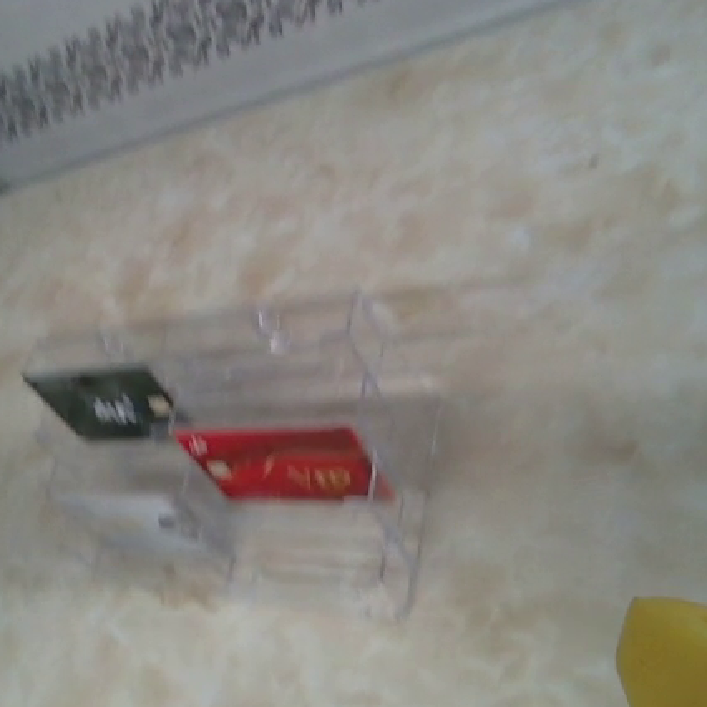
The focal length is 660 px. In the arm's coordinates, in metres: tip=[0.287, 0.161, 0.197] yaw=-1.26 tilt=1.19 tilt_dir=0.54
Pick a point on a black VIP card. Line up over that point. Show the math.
Black VIP card: pixel (120, 402)
Going straight down, the gripper lands: below the picture
Offset right in the picture ≈ -0.158 m
Offset up in the picture ≈ 0.165 m
Picture right, in the arm's axes = (cos(yaw), sin(yaw)) = (cos(-1.26), sin(-1.26)) = (0.306, -0.952)
Picture up, in the arm's axes = (-sin(yaw), cos(yaw)) = (0.952, 0.306)
Move = offset right × picture right + offset up × picture up = -0.158 × (0.306, -0.952) + 0.165 × (0.952, 0.306) = (0.109, 0.201) m
New position = tip + move = (0.287, 0.161) + (0.109, 0.201) = (0.396, 0.362) m
Distance to move = √(0.109² + 0.201²) = 0.229 m
Already lined up (within 0.02 m)? 0.229 ≥ 0.02, so no
